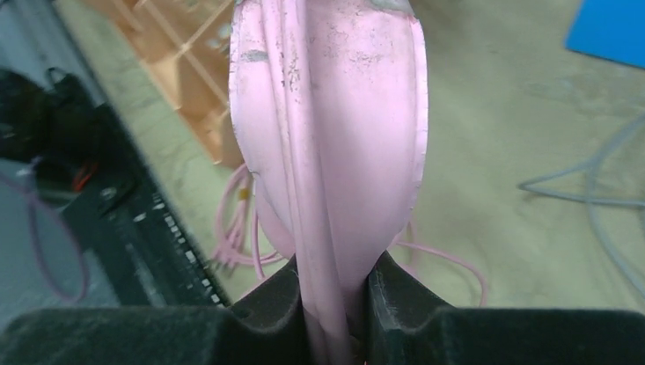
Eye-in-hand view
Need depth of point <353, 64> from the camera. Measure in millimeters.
91 millimeters

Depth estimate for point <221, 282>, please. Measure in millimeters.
421 millimeters

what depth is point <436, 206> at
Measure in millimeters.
354 millimeters

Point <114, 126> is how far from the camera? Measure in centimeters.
50.4 centimeters

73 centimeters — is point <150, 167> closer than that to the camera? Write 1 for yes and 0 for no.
1

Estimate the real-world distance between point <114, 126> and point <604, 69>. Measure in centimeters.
54.3 centimeters

